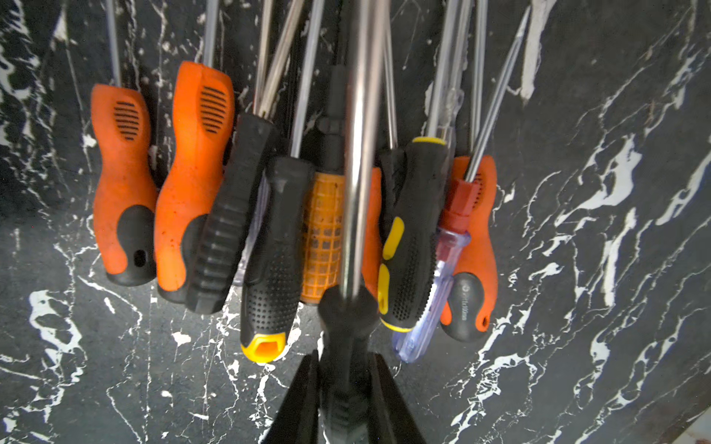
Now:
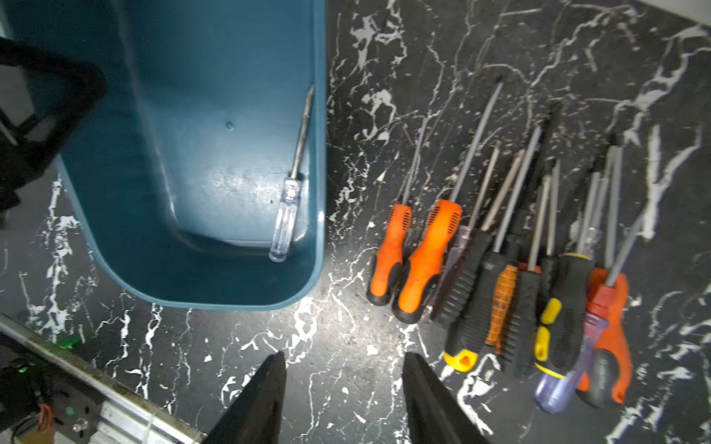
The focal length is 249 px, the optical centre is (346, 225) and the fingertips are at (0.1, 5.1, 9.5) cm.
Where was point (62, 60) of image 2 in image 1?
out of view
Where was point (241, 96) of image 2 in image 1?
out of view
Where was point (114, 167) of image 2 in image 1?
out of view
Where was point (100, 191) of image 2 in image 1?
out of view
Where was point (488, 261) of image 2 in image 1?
[276, 176]
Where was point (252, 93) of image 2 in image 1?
out of view
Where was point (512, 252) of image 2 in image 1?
[333, 150]
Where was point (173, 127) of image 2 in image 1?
out of view
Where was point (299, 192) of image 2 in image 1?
out of view
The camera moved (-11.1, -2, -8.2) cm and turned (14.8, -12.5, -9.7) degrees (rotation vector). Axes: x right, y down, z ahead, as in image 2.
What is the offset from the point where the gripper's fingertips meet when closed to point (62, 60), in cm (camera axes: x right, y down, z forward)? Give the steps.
In image 1: out of view, so can't triangulate
Depth by eye ≈ 13.9 cm
Right of the camera ≈ -15.9 cm
Down from the camera ≈ -8.6 cm
Offset = (right, down, depth) - fingertips = (-15.9, -8.6, 13.9) - (0.1, 5.1, 9.5) = (-16.0, -13.7, 4.4) cm
Would the fingertips close on that exact spot? no
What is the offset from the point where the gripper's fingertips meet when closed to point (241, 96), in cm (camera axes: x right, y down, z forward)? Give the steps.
In image 1: out of view, so can't triangulate
Depth by eye ≈ 20.6 cm
Right of the camera ≈ -8.6 cm
Down from the camera ≈ -9.9 cm
Offset = (right, down, depth) - fingertips = (-8.6, -9.9, 20.6) - (0.1, 5.1, 9.5) = (-8.7, -15.0, 11.1) cm
Would the fingertips close on that exact spot? no
